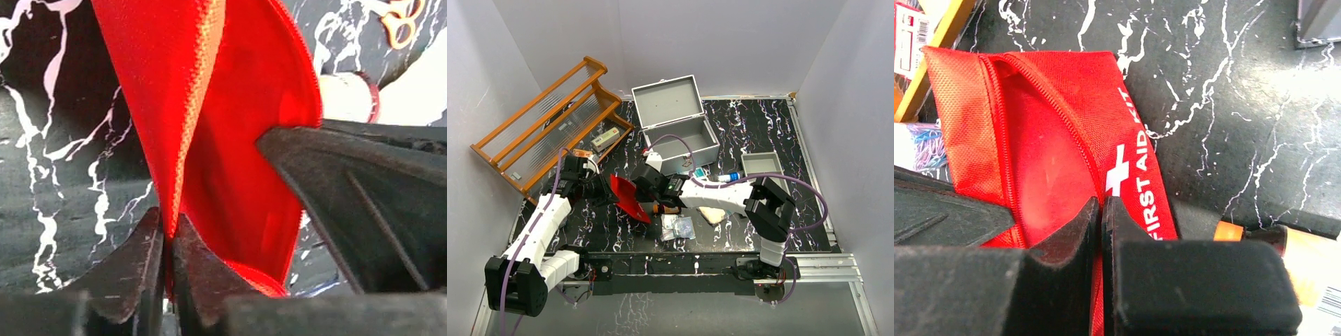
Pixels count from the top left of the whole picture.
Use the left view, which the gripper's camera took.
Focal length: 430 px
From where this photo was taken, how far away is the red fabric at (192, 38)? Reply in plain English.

Maybe 10.4 cm.

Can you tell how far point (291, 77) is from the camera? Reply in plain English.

The camera is 15.5 cm from point (291, 77).

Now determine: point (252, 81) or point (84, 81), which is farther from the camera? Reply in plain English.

It's point (84, 81).

